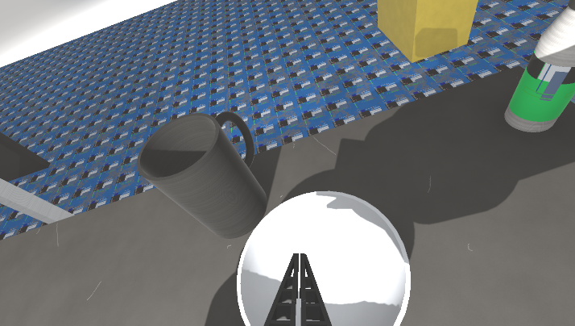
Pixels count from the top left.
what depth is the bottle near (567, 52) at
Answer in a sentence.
In this image, the depth of the bottle near (567, 52) is roughly 0.20 m.

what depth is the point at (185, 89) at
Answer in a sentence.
In this image, the depth of the point at (185, 89) is roughly 2.24 m.

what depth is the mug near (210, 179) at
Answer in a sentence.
In this image, the depth of the mug near (210, 179) is roughly 0.22 m.

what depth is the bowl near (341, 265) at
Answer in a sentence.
In this image, the depth of the bowl near (341, 265) is roughly 0.23 m.

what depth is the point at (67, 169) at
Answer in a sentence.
In this image, the depth of the point at (67, 169) is roughly 2.01 m.

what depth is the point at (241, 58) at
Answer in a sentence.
In this image, the depth of the point at (241, 58) is roughly 2.31 m.

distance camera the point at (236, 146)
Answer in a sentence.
The point at (236, 146) is at a depth of 1.63 m.

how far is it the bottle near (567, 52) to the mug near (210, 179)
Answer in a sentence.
The Euclidean distance from the bottle near (567, 52) to the mug near (210, 179) measures 0.30 m.

